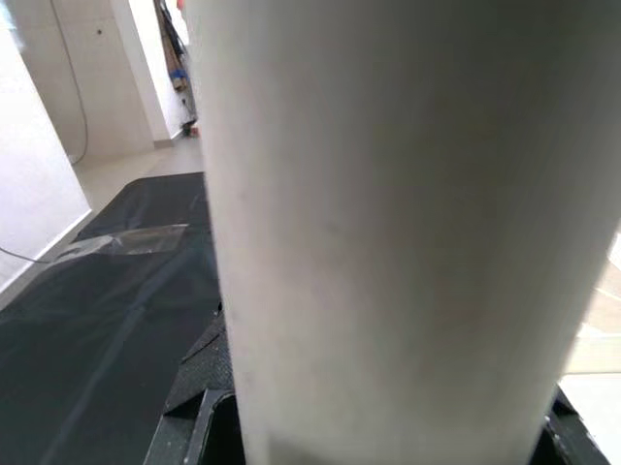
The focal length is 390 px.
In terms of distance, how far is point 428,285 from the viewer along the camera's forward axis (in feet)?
0.15

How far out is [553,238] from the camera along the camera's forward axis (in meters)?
0.05

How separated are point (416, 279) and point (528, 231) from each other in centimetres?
1.4

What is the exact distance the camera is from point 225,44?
0.05 meters

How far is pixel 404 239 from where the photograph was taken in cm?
4.5

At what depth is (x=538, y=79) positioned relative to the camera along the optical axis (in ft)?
0.13

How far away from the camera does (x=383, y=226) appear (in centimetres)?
4.5

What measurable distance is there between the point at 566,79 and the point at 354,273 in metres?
0.03

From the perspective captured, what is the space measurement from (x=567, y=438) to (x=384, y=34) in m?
0.07

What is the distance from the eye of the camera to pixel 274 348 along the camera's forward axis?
57mm

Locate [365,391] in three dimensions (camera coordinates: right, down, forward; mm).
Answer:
(8, 23, 55)

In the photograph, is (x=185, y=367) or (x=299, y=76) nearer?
(x=299, y=76)

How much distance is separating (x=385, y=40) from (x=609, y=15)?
0.02 metres

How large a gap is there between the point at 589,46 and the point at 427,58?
0.02 metres

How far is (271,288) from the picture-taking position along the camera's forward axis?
0.05 m

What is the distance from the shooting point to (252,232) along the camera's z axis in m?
0.05

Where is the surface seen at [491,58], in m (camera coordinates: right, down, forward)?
(0.018, -0.017, 0.039)

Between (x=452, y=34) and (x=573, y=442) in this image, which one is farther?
(x=573, y=442)

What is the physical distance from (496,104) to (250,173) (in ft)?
0.09

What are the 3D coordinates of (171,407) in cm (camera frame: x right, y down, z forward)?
(-2.2, 2.8, 6.2)
